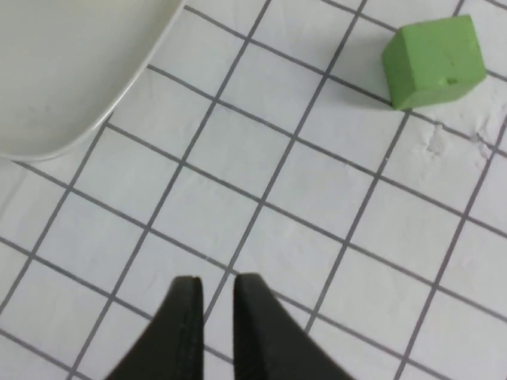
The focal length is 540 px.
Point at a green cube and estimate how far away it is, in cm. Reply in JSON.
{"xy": [435, 71], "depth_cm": 26.3}
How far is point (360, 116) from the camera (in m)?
0.297
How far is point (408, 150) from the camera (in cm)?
29.2
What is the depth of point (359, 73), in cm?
30.2
